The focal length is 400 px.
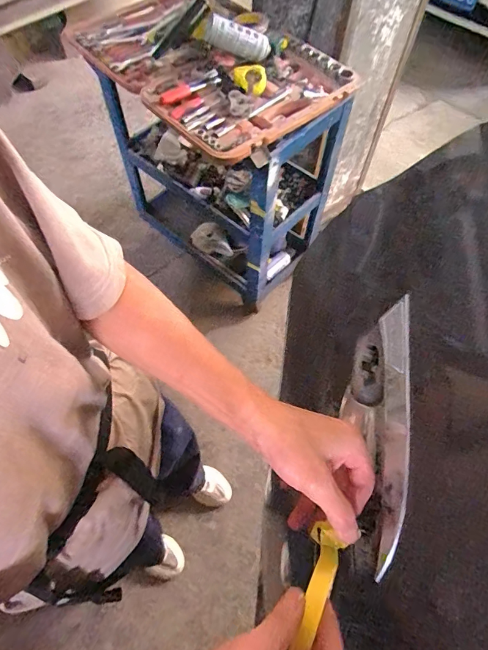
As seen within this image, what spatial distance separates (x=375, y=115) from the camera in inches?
58.37

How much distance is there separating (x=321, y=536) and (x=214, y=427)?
3.812 feet

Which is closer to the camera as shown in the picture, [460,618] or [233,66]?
[460,618]

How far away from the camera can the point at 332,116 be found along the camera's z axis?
3.593 feet

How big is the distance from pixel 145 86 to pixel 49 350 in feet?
3.21

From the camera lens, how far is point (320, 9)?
1.26m

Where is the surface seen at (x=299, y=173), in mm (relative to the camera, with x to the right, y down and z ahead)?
(191, -522, 1396)

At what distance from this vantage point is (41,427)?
31.7cm

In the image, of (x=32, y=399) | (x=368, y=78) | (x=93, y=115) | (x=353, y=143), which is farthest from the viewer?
(x=93, y=115)

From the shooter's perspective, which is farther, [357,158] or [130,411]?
[357,158]

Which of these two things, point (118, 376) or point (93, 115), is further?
point (93, 115)

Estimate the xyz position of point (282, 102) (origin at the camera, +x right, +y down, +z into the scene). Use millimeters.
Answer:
(98, -571, 1040)

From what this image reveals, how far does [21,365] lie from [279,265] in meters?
1.42

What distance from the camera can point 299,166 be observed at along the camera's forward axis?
4.531ft

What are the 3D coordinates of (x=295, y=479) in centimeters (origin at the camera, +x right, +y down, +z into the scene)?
(3.9, 11.9, 30.9)

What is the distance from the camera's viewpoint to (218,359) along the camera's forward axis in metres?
0.35

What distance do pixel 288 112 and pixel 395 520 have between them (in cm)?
98.1

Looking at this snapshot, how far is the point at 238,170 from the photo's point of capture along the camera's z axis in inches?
53.92

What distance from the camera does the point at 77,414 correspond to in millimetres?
370

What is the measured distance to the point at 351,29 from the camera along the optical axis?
121.0cm

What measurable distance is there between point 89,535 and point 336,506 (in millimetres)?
317

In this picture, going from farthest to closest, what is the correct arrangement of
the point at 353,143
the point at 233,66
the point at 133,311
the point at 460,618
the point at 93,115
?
the point at 93,115 → the point at 353,143 → the point at 233,66 → the point at 460,618 → the point at 133,311

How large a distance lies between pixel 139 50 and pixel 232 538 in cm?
151.5
